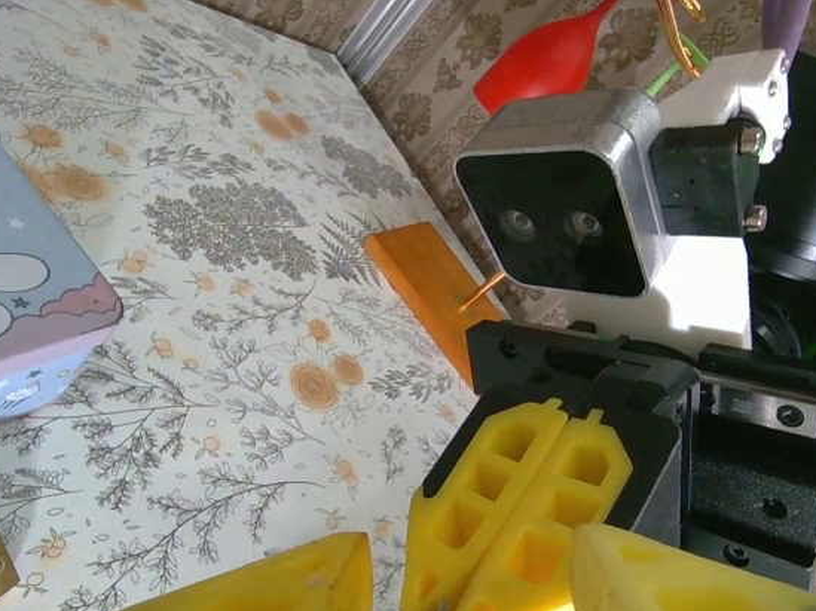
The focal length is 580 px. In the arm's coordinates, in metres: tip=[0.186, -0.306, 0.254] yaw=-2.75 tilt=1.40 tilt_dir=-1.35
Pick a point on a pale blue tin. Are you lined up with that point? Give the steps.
Pale blue tin: pixel (40, 315)
Where the gripper would land if lowered straight down: below the picture
Offset right in the picture ≈ -0.092 m
Offset up in the picture ≈ 0.137 m
Picture right, in the arm's axes = (cos(yaw), sin(yaw)) = (cos(-2.75), sin(-2.75)) = (-0.924, -0.382)
Picture up, in the arm's axes = (-sin(yaw), cos(yaw)) = (0.382, -0.924)
Move = offset right × picture right + offset up × picture up = -0.092 × (-0.924, -0.382) + 0.137 × (0.382, -0.924) = (0.137, -0.091) m
Target = tip + move = (0.186, -0.306) + (0.137, -0.091) = (0.323, -0.397) m
Distance to move = √(0.137² + (-0.091)²) = 0.164 m
Lined up (within 0.02 m)? 0.164 ≥ 0.02, so no
